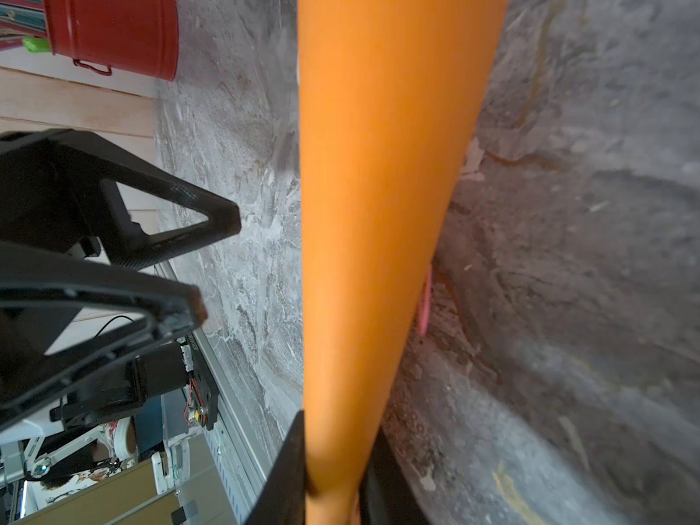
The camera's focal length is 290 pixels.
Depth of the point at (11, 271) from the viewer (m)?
The distance between the lens and the point at (11, 271) is 0.070 meters.
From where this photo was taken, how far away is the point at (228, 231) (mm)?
In this image, the depth of the point at (228, 231) is roughly 138 millimeters.
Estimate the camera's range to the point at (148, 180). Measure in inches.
The distance between the lens and the point at (148, 180) is 4.9 inches.
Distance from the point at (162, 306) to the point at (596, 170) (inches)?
Between the point at (596, 170) and the point at (162, 306), the distance is 4.9 inches.
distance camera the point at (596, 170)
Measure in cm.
The z-distance from the camera to the point at (596, 170) is 7.9 centimeters.
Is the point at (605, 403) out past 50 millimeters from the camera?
yes
